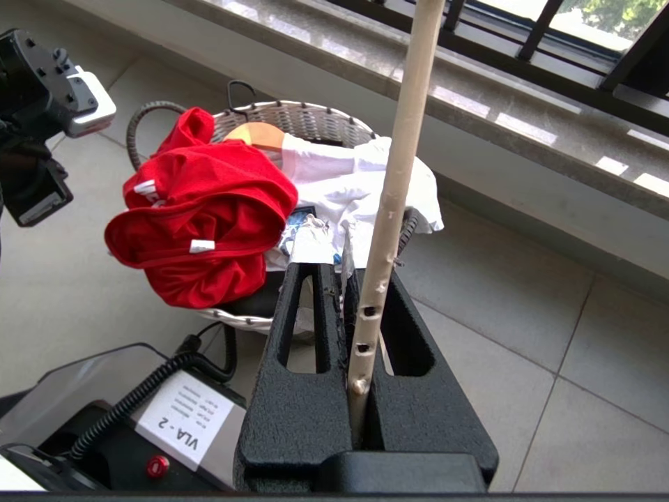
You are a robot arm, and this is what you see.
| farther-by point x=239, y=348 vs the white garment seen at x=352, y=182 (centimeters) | 22.9 |
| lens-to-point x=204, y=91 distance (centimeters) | 110.5 |
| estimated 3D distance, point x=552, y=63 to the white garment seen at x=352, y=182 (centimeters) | 38.8 |
